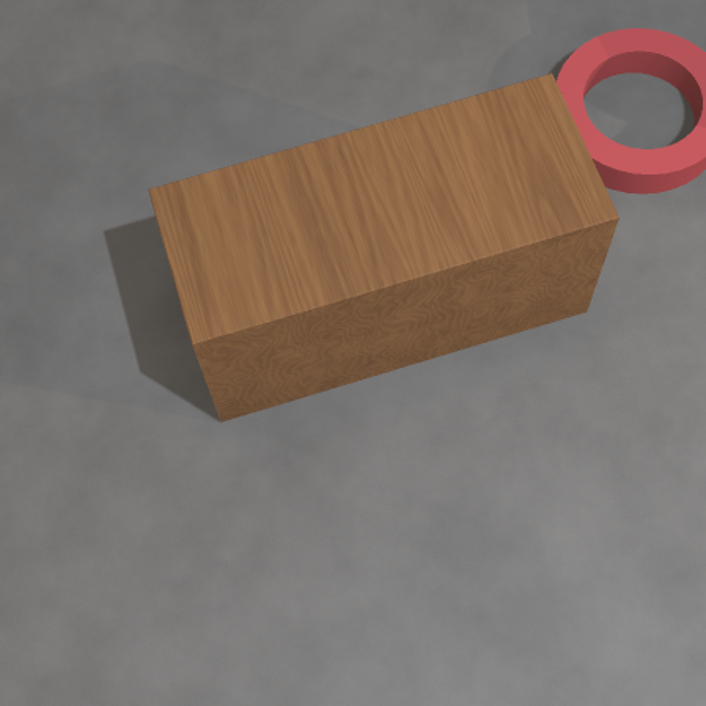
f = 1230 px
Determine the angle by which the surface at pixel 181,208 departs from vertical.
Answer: 90°
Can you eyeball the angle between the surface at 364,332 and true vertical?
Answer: 0°
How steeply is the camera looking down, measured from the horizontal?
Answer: 67°
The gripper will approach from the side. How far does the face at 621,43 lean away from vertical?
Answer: 89°
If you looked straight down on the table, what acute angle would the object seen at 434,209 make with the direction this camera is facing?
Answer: 76°
